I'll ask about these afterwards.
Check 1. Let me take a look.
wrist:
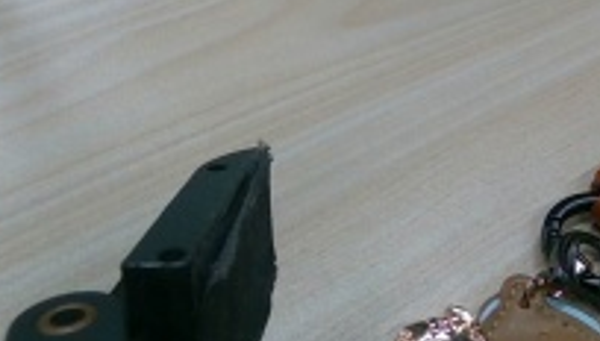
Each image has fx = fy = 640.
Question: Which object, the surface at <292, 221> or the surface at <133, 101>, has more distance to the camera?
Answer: the surface at <133, 101>

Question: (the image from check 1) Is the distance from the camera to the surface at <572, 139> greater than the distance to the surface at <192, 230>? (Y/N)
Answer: Y

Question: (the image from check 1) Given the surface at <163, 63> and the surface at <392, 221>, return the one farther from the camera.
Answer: the surface at <163, 63>

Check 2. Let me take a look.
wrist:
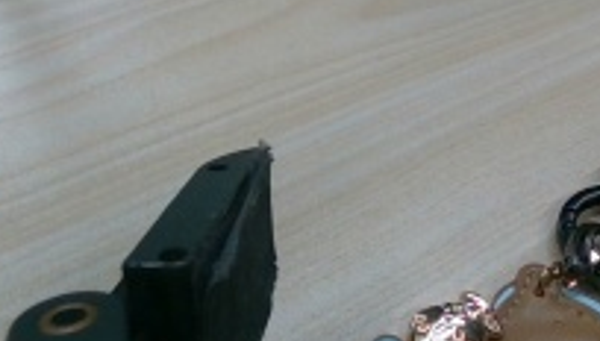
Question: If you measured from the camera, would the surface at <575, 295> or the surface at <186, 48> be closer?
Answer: the surface at <575, 295>

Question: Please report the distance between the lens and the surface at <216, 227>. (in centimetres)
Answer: about 7.8 centimetres

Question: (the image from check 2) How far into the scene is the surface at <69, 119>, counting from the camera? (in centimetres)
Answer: about 16.7 centimetres

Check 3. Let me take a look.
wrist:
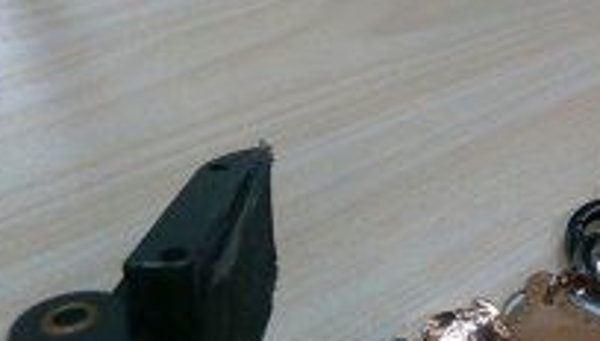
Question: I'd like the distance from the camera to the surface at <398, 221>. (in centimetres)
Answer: about 15.4 centimetres

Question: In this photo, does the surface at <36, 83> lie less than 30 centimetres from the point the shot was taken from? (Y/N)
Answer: Y

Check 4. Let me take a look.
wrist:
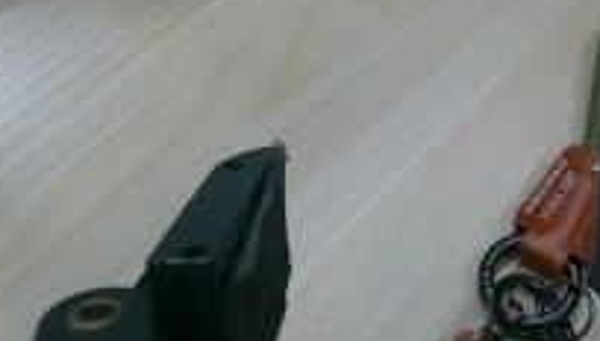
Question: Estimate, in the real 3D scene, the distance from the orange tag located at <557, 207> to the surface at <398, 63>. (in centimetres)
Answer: about 7.6 centimetres

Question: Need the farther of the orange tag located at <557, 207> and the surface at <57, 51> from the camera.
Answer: the surface at <57, 51>

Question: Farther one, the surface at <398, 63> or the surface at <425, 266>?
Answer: the surface at <398, 63>

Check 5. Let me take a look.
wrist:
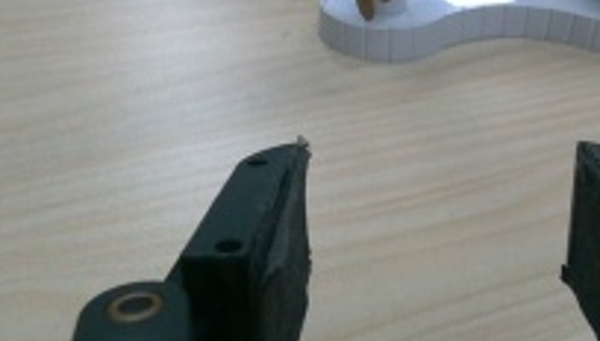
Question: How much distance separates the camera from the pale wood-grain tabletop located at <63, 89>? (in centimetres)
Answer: about 24.8 centimetres

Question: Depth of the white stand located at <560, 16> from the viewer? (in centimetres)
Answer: about 27.0 centimetres

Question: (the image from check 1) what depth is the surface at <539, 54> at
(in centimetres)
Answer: about 18.7 centimetres

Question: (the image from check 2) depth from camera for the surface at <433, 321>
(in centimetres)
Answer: about 12.6 centimetres

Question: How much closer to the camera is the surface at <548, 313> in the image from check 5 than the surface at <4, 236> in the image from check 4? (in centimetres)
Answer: 4.2 centimetres

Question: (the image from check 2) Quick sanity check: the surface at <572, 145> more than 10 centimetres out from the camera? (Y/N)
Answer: Y

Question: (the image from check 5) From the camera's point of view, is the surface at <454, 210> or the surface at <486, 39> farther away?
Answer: the surface at <486, 39>

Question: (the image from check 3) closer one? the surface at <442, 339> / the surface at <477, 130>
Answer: the surface at <442, 339>

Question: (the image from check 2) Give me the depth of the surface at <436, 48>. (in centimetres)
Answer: about 18.6 centimetres

